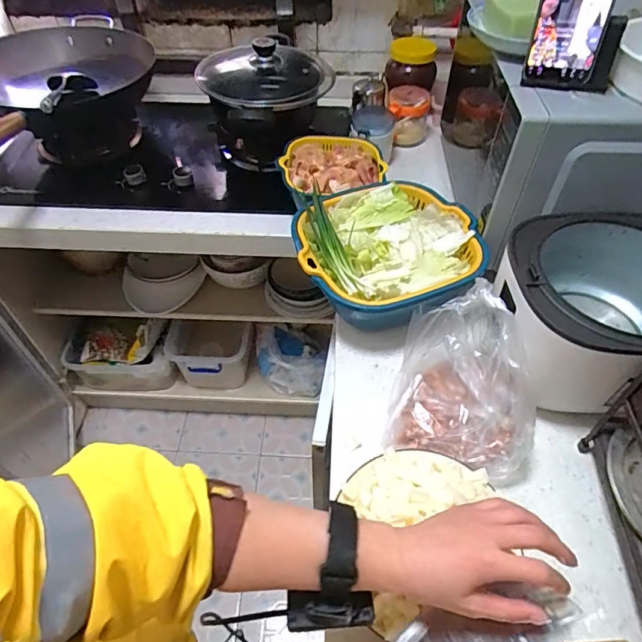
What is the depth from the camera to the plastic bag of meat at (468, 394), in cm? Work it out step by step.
Edge pixels: (488, 283), (489, 481)
Actual size parallel to the image plane ~ 23.3 cm
Apparent size = sqrt((489 - 488)**2 + (481 - 283)**2) = 198 px
Focal length ~ 470 px
Depth = focal length * actual size / apparent size = 470 * 23.3 / 198 = 55.3 cm
